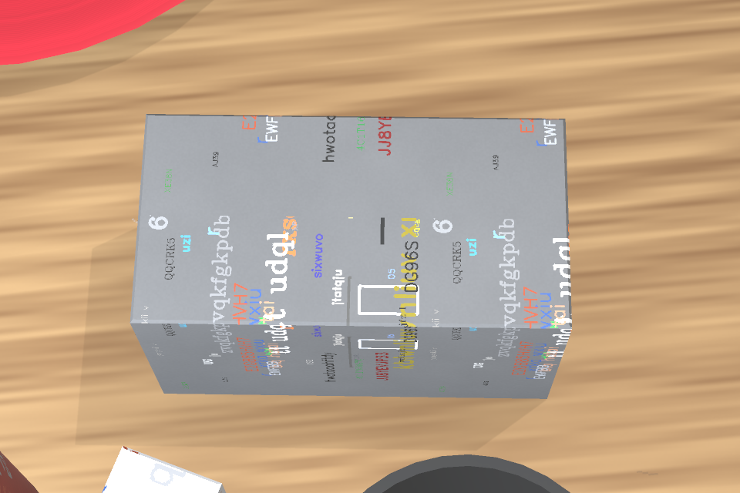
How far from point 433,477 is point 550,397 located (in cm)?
10.4

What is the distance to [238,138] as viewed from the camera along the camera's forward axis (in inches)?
17.73

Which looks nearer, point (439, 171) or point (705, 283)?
point (439, 171)

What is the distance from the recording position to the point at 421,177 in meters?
0.445

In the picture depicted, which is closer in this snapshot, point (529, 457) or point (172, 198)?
point (172, 198)

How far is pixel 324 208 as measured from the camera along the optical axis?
0.442m

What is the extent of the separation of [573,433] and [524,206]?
89 millimetres

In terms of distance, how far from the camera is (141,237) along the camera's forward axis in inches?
17.30

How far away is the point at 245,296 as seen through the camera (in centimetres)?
43.3

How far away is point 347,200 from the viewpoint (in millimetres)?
443

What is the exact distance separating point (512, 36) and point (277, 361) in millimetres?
155

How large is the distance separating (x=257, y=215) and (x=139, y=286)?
0.039 m

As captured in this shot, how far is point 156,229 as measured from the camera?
440 millimetres

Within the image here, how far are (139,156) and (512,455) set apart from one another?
0.160 m

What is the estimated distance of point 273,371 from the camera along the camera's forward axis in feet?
1.551

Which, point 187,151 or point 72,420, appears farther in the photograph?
point 72,420

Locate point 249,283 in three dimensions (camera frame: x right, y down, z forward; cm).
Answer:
(-3.4, 1.0, 43.4)

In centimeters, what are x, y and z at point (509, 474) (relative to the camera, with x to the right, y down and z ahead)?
(3.5, 5.8, 39.7)

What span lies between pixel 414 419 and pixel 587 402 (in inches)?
2.18

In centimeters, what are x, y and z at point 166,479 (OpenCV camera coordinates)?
(-5.6, 6.4, 43.2)

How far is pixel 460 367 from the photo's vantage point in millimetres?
465
